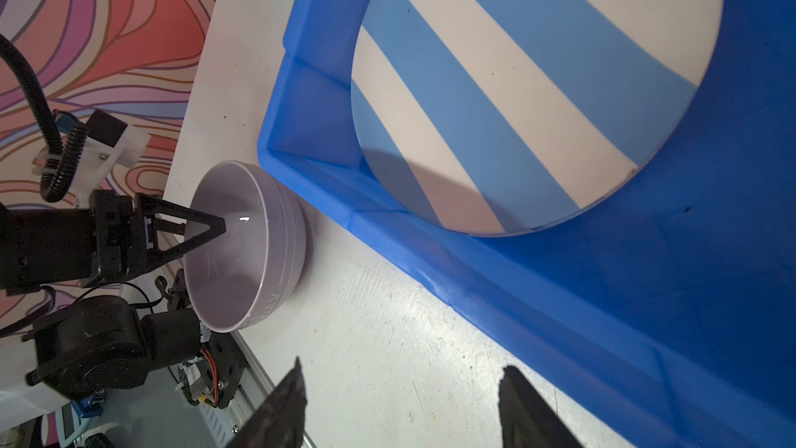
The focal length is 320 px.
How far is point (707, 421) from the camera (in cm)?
11.0
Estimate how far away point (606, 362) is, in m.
0.12
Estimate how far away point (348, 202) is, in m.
0.18
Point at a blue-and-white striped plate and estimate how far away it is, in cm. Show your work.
Pixel: (537, 38)
Edge pixels: (352, 80), (700, 80)
Span in the image = 700 − 352 = 348 px
Physical span ≈ 19.7 cm
Distance from the camera = focal length × physical span / span in the image = 320 × 19.7 / 348 = 18.1 cm
